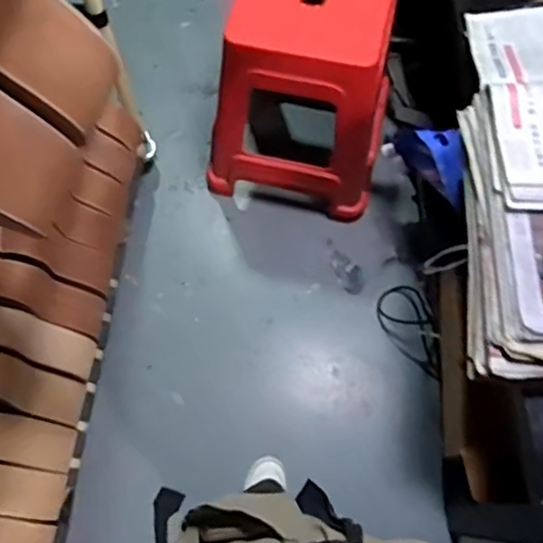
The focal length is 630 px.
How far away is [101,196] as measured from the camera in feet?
3.823

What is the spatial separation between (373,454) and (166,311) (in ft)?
1.682

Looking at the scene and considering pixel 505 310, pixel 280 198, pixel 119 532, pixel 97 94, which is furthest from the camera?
pixel 280 198

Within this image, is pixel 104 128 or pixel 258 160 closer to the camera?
pixel 104 128

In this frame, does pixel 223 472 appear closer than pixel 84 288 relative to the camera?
No

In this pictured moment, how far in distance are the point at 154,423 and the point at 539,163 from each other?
34.67 inches

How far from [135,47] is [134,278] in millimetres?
641

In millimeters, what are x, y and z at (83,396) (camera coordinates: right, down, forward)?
(-344, 226, 1139)

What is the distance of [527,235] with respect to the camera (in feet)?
2.874

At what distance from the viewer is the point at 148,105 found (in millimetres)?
1539

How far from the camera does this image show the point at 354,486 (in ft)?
4.270

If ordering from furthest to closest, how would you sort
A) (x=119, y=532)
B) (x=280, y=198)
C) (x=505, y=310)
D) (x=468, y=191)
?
(x=280, y=198)
(x=119, y=532)
(x=468, y=191)
(x=505, y=310)

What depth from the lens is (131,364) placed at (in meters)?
1.330

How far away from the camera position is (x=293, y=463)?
1.330 meters

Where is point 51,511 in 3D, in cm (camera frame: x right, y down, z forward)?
(-37.4, 40.3, 106.5)

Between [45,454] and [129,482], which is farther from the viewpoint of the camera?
[129,482]

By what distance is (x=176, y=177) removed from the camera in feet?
4.813

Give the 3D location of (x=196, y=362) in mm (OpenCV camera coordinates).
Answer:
(-165, 192, 1354)

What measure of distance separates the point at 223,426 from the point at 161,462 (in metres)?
0.148

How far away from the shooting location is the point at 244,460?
133.6cm

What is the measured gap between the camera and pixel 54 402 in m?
1.069

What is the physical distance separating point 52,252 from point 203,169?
1.707ft

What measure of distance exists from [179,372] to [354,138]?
60.4 centimetres
